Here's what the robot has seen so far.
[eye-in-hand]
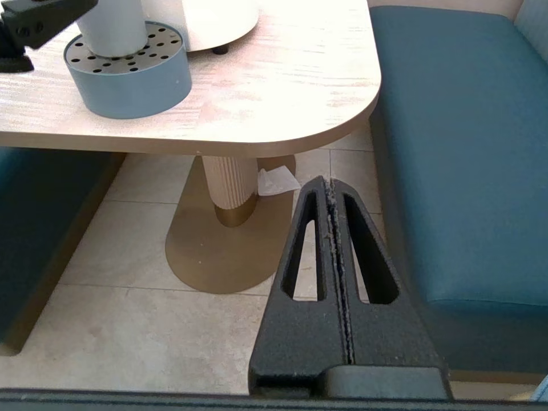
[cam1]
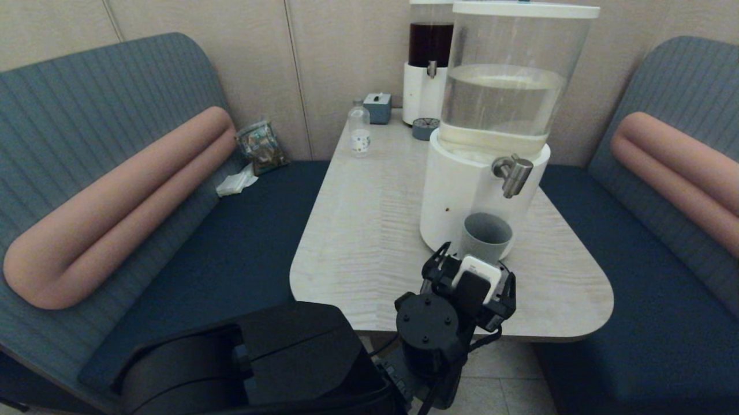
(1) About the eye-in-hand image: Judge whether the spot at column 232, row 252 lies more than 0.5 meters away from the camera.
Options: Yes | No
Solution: Yes
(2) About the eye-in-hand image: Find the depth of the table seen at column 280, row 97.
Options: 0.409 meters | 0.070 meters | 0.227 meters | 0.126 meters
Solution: 0.409 meters
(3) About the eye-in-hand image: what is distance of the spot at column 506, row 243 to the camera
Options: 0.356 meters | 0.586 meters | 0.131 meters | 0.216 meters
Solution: 0.586 meters
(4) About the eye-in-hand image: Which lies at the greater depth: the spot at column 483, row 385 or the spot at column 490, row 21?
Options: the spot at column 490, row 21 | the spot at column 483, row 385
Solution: the spot at column 490, row 21
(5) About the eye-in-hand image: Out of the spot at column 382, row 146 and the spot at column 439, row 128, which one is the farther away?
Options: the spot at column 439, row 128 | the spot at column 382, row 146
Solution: the spot at column 382, row 146
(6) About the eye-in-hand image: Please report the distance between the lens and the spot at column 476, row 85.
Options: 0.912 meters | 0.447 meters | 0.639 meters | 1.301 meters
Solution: 0.912 meters
